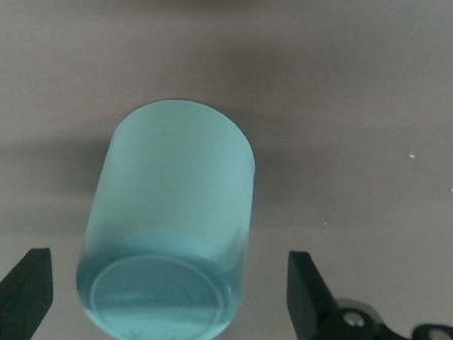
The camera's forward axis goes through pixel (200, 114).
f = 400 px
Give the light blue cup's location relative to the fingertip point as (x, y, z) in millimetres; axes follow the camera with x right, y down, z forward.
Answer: [-2, -10, -38]
